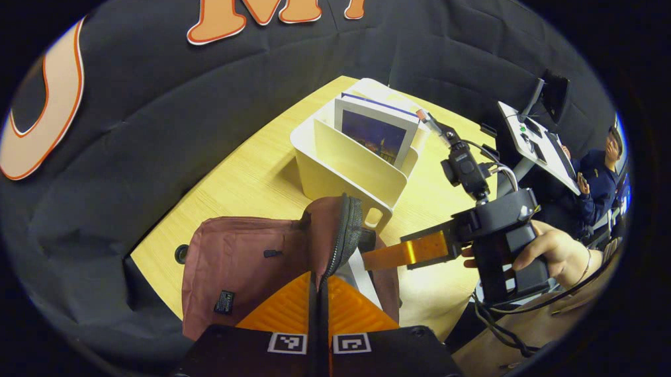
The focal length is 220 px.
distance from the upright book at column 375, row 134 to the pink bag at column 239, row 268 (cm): 39.0
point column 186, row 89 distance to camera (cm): 28.4
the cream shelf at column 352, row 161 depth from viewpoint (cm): 46.7
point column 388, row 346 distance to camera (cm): 5.7
